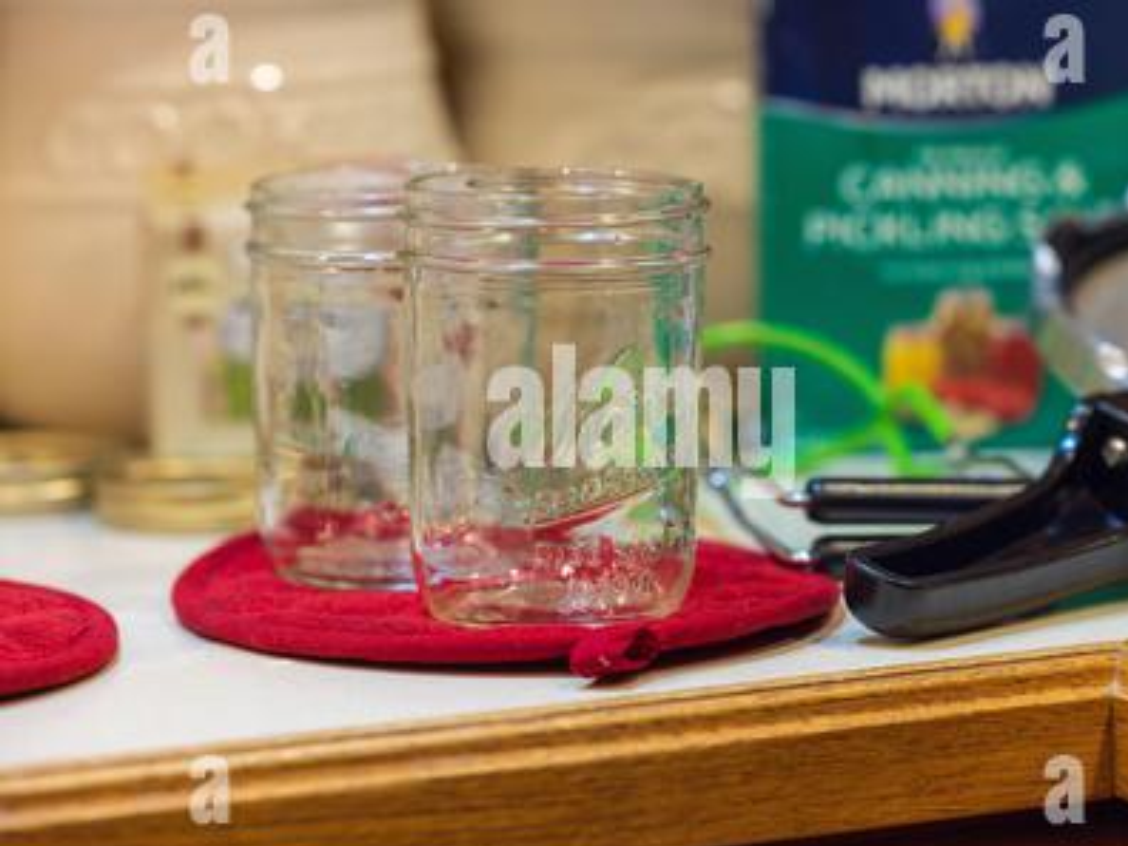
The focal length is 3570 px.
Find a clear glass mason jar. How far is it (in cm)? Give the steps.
Position in the image: (551, 394)
Endpoints: (545, 622), (551, 172)
Span in the image = √((551 - 545)² + (622 - 172)²) = 450 px
Real span ≈ 13.6 cm
Depth = focal length · real span / span in the image = 3570 · 13.6 / 450 = 107.9 cm
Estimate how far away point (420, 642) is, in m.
1.035
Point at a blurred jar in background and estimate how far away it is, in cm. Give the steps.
Position in the image: (331, 374)
Endpoints: (326, 169), (337, 585)
Span in the image = √((337 - 326)² + (585 - 169)²) = 416 px
Real span ≈ 13.5 cm
Depth = focal length · real span / span in the image = 3570 · 13.5 / 416 = 115.9 cm
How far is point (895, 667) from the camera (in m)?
1.026
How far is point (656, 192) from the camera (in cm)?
108.0
